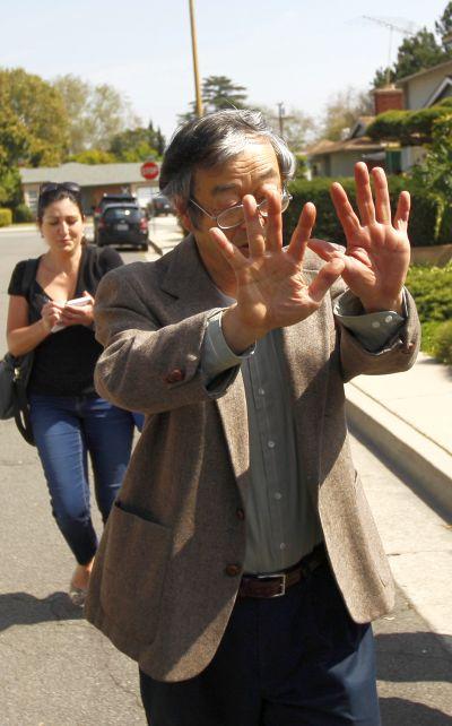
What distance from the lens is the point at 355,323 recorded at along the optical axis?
2.12 metres

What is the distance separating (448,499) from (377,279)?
4.04 metres

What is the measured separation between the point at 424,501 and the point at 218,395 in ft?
13.7

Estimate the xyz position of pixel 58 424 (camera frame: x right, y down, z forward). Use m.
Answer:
(-0.72, 0.26, 4.43)

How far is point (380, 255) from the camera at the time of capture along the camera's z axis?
202cm

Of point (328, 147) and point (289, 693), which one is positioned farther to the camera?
point (328, 147)

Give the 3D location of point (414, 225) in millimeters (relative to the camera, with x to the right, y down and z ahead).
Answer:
(3429, -2502, 18812)

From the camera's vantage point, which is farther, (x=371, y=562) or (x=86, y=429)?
(x=86, y=429)

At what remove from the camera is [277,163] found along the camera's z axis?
2.21 metres

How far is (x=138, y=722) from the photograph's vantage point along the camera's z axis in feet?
12.2

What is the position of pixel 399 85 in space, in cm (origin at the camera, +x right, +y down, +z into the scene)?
(760, -1216, 4525)

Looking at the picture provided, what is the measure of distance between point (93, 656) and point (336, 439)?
2.34 m

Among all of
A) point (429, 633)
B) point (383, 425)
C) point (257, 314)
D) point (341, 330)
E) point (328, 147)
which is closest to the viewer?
point (257, 314)

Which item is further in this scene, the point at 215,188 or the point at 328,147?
the point at 328,147

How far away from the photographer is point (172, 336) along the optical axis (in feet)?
6.64

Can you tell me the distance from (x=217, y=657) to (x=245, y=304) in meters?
0.86

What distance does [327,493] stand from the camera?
2229 mm

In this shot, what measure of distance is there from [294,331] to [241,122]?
18.0 inches

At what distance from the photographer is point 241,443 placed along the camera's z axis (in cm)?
216

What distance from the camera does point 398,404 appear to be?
7.98 meters

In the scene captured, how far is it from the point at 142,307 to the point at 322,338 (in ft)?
1.30

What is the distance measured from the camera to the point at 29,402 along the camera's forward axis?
177 inches

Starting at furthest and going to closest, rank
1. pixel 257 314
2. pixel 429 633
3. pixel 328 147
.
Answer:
pixel 328 147 → pixel 429 633 → pixel 257 314
